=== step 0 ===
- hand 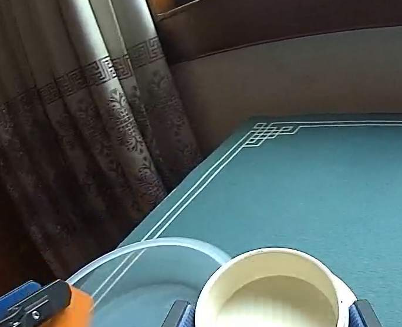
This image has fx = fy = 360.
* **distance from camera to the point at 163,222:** 432 millimetres
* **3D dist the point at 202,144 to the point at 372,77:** 421 millimetres
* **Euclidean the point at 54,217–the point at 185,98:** 517 millimetres
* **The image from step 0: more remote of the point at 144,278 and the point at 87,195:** the point at 87,195
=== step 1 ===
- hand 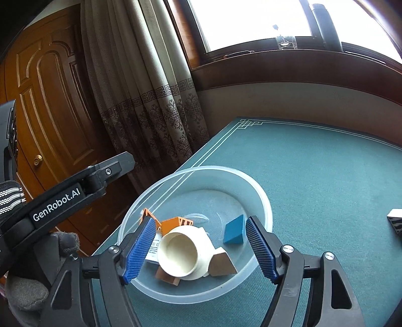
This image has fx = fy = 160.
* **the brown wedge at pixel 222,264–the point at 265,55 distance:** 562 millimetres
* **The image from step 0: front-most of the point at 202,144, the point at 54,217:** the point at 202,144
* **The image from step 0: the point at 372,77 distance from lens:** 495 millimetres
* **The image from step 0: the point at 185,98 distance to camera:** 786 millimetres
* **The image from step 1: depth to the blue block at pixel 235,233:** 180 millimetres
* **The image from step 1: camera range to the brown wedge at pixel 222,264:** 145 millimetres
